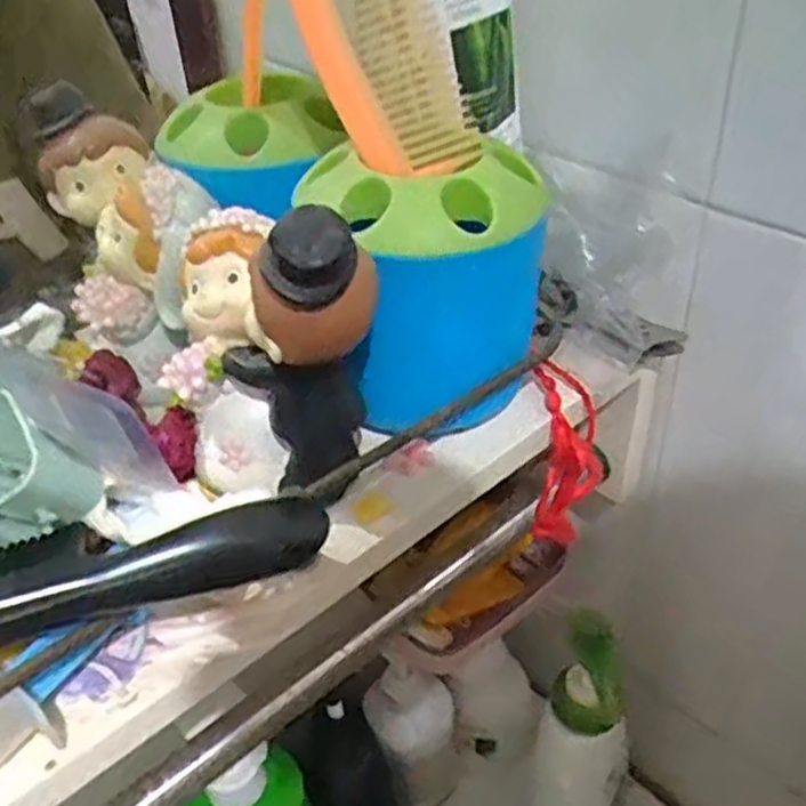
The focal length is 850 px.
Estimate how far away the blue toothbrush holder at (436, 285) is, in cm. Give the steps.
Edge pixels: (396, 177), (396, 433)
Actual span ~ 9.7 cm
Apparent span = 433 - 177 = 256 px
Depth = focal length * actual span / apparent span = 850 * 9.7 / 256 = 32.2 cm
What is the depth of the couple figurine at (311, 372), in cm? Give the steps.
Edge pixels: (313, 205), (282, 491)
Actual span ~ 10.0 cm
Apparent span = sqrt((313 - 282)**2 + (491 - 205)**2) = 288 px
Depth = focal length * actual span / apparent span = 850 * 10.0 / 288 = 29.5 cm
